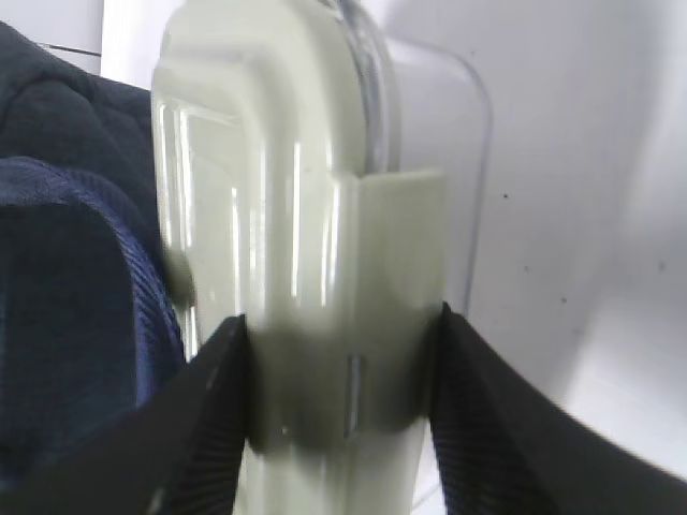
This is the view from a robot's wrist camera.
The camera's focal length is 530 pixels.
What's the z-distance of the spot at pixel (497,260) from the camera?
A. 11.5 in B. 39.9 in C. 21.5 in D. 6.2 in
D.
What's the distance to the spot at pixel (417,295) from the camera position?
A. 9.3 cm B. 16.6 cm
A.
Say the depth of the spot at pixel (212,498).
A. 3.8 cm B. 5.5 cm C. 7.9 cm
C.
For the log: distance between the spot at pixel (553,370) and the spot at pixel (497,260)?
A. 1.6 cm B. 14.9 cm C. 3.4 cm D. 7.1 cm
C.
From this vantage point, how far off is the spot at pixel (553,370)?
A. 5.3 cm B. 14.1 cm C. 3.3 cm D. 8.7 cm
B.
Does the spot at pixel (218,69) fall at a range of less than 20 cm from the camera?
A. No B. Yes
B.
